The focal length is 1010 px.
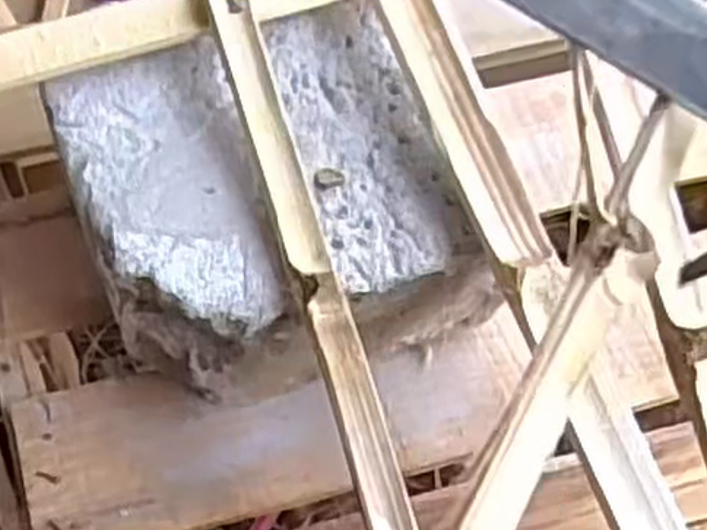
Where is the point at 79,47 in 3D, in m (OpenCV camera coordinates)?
(-0.126, -0.098, 0.467)

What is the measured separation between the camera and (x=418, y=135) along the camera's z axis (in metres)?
0.480

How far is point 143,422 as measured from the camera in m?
0.491

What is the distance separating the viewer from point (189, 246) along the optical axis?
1.445 feet

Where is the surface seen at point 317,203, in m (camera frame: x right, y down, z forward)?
(-0.017, -0.026, 0.457)

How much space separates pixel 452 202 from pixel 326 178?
57 mm

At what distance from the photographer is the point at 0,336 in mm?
511

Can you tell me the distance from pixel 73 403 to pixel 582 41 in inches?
11.75

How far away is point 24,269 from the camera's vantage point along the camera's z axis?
53.7 cm

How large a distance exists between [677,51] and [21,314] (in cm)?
34.2

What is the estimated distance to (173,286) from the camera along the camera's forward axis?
0.430 m

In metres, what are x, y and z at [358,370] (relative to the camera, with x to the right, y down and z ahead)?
(0.002, 0.044, 0.416)

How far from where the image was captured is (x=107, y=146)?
46.5cm

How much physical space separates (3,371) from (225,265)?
15.1cm

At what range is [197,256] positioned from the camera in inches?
17.23

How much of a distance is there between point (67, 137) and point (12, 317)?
0.109 metres

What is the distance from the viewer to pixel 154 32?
47.4cm
